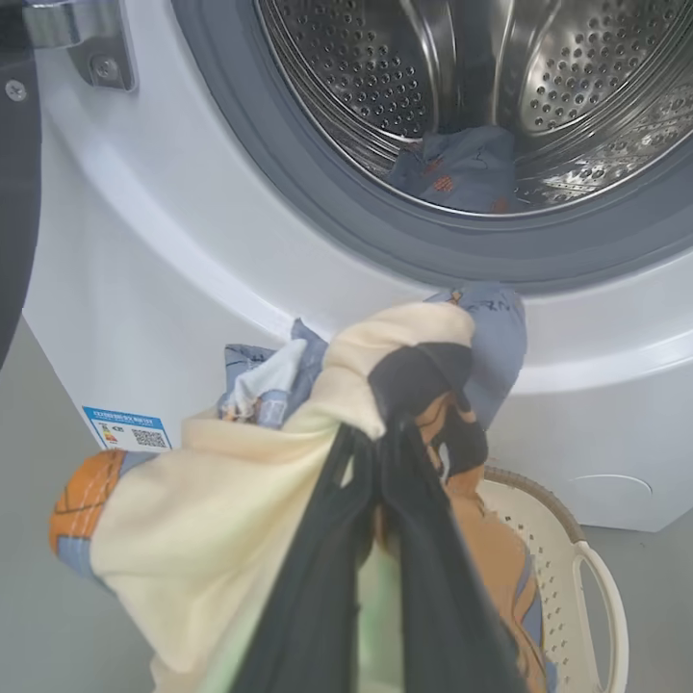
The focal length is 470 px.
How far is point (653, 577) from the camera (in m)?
0.48
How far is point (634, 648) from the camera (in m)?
0.42
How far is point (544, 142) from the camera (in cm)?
56.9
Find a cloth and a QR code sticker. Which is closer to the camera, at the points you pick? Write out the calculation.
Cloth: pixel (453, 169), depth: about 48.3 cm
QR code sticker: pixel (149, 439), depth: about 40.9 cm
Compare the depths: 40.9 < 48.3
Closer to the camera: QR code sticker
